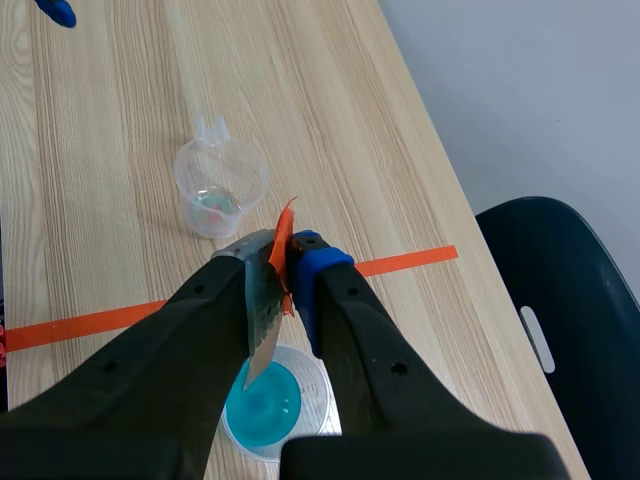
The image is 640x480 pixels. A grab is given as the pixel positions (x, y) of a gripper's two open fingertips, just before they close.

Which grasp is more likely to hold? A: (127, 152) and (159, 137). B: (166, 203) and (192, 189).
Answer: B

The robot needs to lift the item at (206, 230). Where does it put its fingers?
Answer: [[161, 194], [193, 179]]

